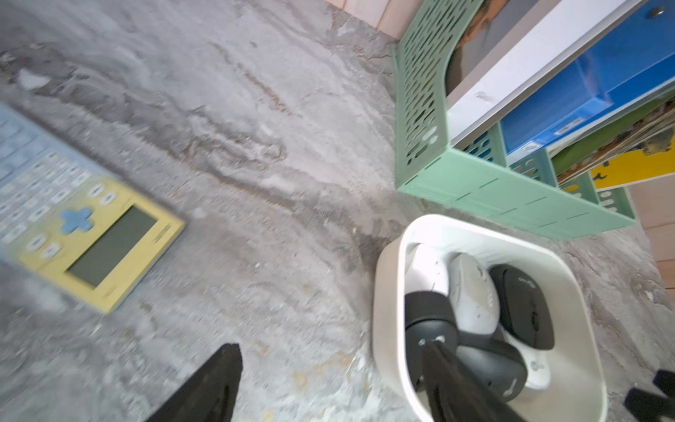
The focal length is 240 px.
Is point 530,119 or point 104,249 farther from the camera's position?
point 530,119

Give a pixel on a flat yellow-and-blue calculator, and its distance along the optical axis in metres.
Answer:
(98, 245), 0.176 metres

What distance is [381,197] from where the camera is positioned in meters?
0.297

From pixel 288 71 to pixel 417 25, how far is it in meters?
0.206

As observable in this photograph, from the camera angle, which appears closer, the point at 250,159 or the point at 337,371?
the point at 337,371

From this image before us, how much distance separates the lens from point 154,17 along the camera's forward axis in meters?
0.269

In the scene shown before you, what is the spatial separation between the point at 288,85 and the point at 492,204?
0.305 metres

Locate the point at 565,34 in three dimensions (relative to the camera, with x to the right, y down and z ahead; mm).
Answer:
(175, -127, 177)

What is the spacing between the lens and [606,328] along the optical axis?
364 mm

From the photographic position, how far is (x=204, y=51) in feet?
0.907

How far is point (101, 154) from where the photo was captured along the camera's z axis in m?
0.208

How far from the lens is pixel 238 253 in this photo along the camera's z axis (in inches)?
8.68

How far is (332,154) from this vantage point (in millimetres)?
293

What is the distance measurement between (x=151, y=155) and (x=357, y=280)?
0.230 m

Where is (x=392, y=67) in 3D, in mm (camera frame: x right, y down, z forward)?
(100, -227, 387)

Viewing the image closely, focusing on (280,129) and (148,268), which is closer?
(148,268)

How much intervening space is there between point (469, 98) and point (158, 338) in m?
0.338

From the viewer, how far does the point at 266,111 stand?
0.280 meters
